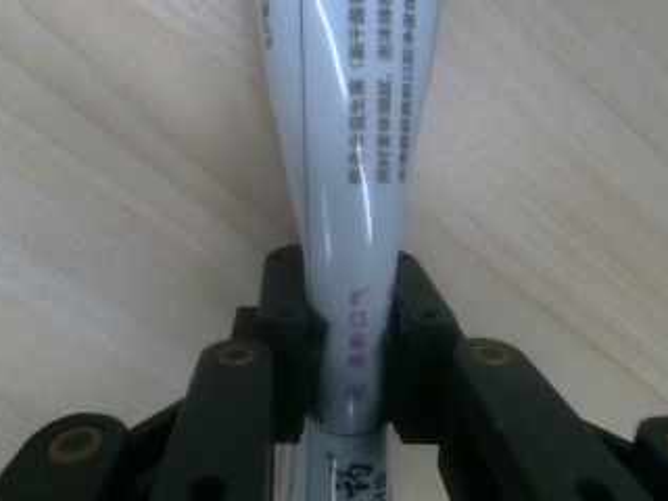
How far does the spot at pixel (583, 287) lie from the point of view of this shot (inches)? 5.1 in
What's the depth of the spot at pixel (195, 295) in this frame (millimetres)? 110 mm
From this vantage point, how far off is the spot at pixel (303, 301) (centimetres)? 7.8 cm
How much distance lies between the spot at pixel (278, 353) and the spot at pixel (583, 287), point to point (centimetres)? 9.4 cm
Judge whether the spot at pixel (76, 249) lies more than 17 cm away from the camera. no
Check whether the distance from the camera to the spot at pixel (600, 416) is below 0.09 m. no
